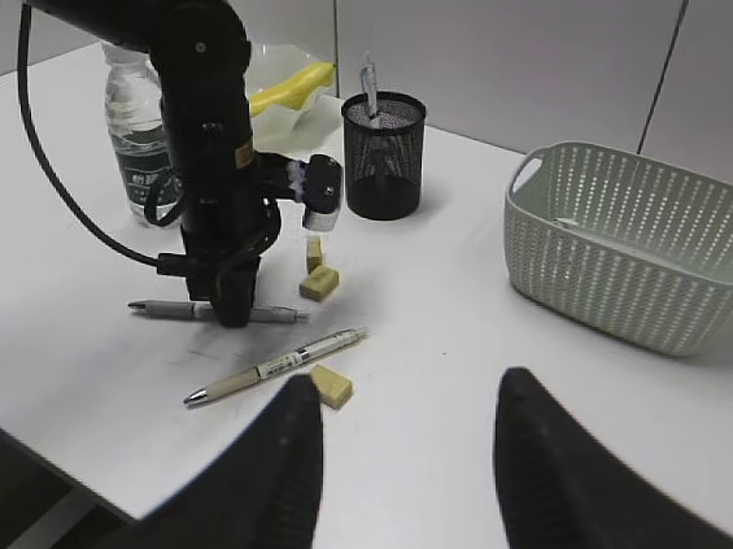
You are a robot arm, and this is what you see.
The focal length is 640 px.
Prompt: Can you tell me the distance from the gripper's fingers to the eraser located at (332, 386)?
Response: 0.342m

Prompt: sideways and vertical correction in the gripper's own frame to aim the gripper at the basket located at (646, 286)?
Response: right: 0.177m and down: 0.119m

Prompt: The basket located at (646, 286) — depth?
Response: 0.466m

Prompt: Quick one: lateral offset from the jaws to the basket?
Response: right: 0.177m

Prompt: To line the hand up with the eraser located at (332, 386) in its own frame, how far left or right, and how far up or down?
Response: left: 0.052m and down: 0.180m

